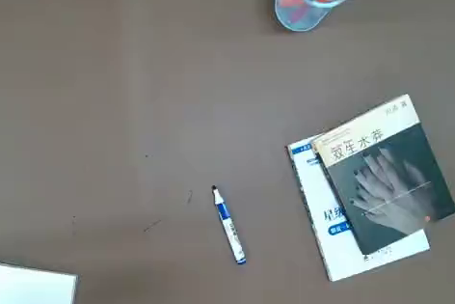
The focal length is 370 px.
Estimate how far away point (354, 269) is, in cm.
61.6
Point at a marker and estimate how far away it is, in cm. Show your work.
Position in the image: (228, 226)
Edge pixels: (214, 185), (242, 263)
Size in pixels = √((242 − 214)² + (263 − 185)²) = 83 px
Physical size ≈ 13.7 cm
Distance = focal length × physical size ÷ size in pixels = 370 × 13.7 ÷ 83 = 61.1 cm
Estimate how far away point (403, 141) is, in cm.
58.3
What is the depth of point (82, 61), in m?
0.604
